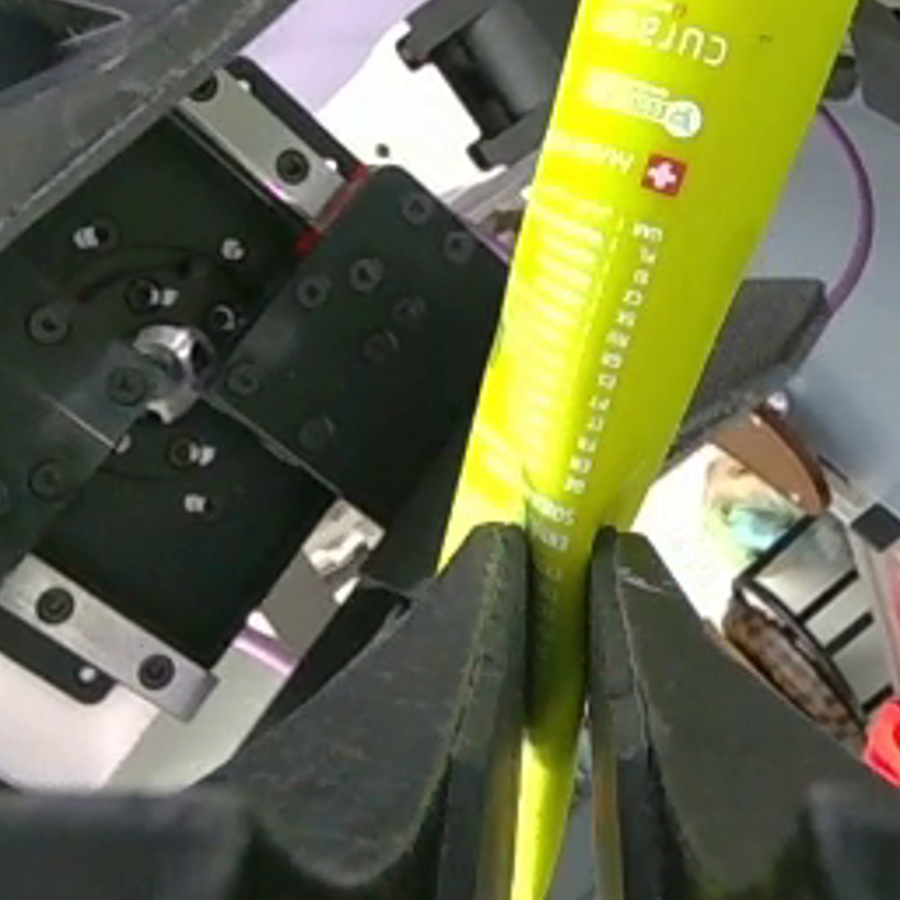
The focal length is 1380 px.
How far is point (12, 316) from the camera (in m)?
0.204
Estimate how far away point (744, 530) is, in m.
2.591
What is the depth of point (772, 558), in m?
2.390
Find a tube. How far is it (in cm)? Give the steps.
Position in the image: (705, 54)
Edges: (537, 178), (753, 249)
Apparent size = √((753 - 537)² + (249 - 178)²) = 227 px
Real size ≈ 2.3 cm
Depth = focal length × real size / apparent size = 1380 × 2.3 / 227 = 14.0 cm
